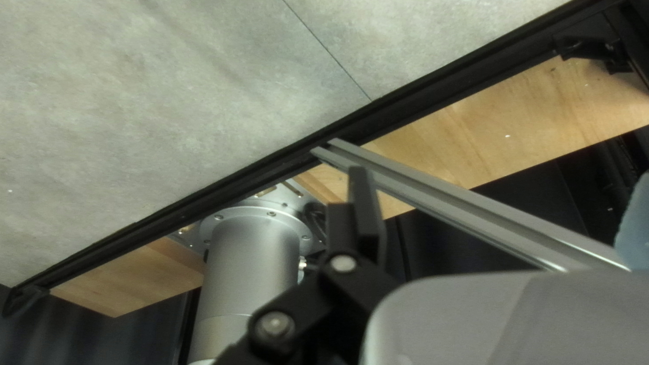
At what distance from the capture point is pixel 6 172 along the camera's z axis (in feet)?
1.406

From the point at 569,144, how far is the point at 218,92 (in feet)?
0.967

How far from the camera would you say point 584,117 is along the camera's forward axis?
1.208ft

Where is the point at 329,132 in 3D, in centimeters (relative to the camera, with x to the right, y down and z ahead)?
(0.4, -4.0, 36.9)

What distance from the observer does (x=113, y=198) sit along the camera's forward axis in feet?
1.509

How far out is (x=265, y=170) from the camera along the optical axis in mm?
399

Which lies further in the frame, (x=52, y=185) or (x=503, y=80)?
(x=52, y=185)

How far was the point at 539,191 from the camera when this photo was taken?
616 millimetres

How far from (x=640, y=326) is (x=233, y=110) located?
32.2 cm

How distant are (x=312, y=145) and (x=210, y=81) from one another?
95 millimetres

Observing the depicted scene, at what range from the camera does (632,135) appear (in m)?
0.483

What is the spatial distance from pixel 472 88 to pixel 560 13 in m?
0.069

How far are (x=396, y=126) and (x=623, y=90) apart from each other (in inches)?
6.58

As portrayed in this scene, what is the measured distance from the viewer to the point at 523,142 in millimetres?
391

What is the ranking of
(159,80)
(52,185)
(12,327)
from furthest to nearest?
(12,327), (52,185), (159,80)

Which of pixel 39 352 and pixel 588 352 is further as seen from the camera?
pixel 39 352

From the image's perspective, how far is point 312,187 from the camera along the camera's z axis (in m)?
0.444

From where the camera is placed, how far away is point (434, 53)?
1.036 feet

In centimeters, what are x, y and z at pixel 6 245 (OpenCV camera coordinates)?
(-38.7, 7.6, 53.6)

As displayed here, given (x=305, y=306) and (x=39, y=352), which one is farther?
(x=39, y=352)

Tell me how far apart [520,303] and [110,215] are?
483 mm

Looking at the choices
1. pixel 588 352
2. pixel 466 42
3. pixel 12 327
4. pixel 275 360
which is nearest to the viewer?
pixel 588 352

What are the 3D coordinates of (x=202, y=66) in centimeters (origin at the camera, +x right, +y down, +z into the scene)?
(-8.9, -8.5, 32.7)
